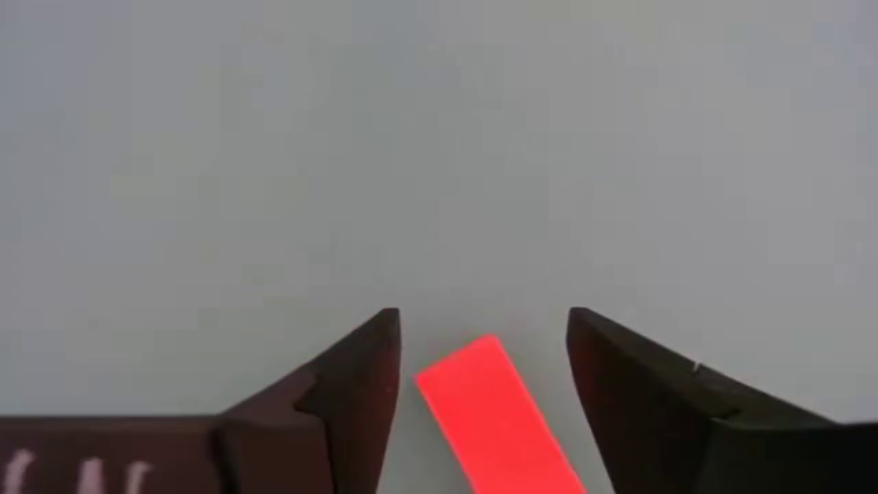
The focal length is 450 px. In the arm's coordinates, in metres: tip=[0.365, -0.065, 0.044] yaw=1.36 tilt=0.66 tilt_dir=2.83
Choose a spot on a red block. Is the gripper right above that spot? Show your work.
Red block: at (495, 426)
Where the gripper would land: (460, 343)
Error right in the image ≈ 0.009 m
Error up in the image ≈ -0.026 m
Image right, in the arm's axes = (cos(yaw), sin(yaw)) = (cos(1.36), sin(1.36)) = (0.209, 0.978)
Image up, in the arm's axes = (-sin(yaw), cos(yaw)) = (-0.978, 0.209)
Move = error right * image right + error up * image up = 0.009 * (0.209, 0.978) + (-0.026) * (-0.978, 0.209) = (0.027, 0.003) m
Goal = tip + move = (0.365, -0.065) + (0.027, 0.003) = (0.392, -0.062) m
Length of the move = sqrt(0.027^2 + 0.003^2) = 0.027 m
Lined up (within 0.02 m)? 0.027 >= 0.02, so no
